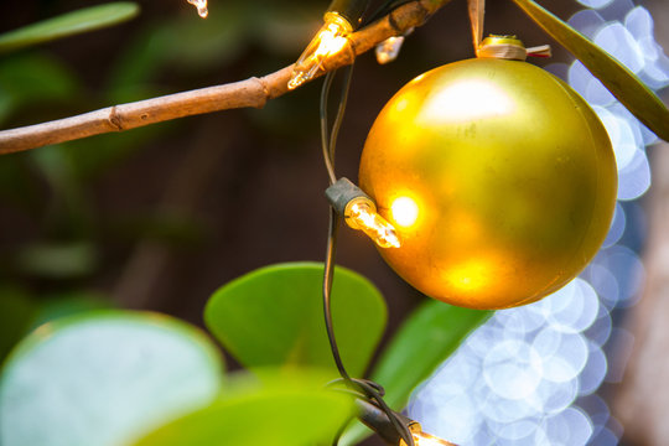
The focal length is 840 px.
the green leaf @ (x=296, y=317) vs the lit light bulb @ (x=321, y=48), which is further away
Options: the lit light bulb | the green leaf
the green leaf
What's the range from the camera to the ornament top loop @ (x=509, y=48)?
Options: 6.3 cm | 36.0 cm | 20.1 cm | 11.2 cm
20.1 cm
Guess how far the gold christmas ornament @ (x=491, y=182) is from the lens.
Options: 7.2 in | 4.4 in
7.2 in
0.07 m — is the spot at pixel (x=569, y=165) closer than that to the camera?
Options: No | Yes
No
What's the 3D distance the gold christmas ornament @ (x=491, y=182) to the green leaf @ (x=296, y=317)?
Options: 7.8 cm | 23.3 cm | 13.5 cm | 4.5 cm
7.8 cm
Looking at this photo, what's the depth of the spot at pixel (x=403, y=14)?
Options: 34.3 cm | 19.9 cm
19.9 cm
